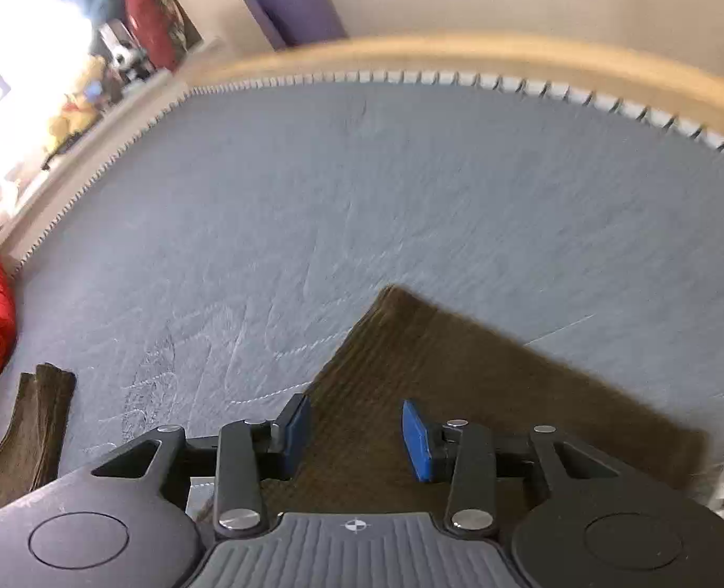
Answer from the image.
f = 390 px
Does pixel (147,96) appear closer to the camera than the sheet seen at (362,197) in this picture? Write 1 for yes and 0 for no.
0
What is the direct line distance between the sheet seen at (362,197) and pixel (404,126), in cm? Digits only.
13.0
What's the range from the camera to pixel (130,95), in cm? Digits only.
112.8
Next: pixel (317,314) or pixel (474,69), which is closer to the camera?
pixel (317,314)
